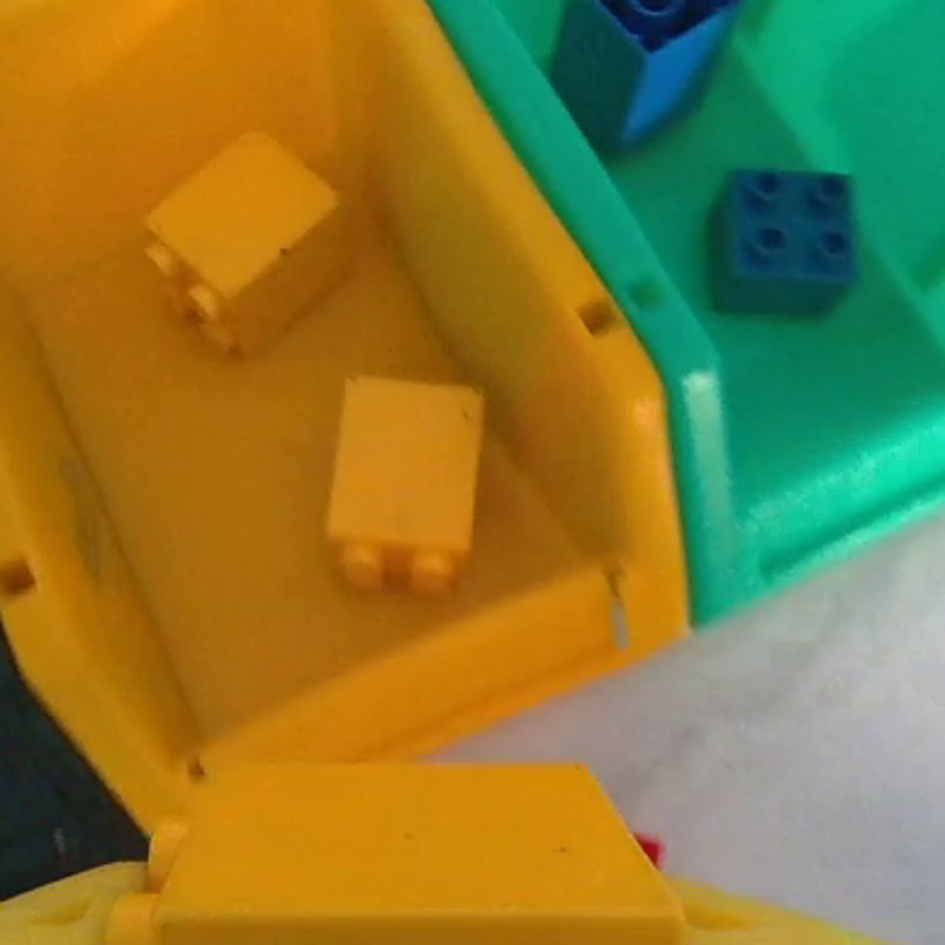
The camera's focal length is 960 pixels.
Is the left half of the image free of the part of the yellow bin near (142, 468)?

no

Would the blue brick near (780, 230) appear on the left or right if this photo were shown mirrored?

left

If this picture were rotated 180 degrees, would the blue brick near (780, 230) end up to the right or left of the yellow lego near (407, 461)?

left

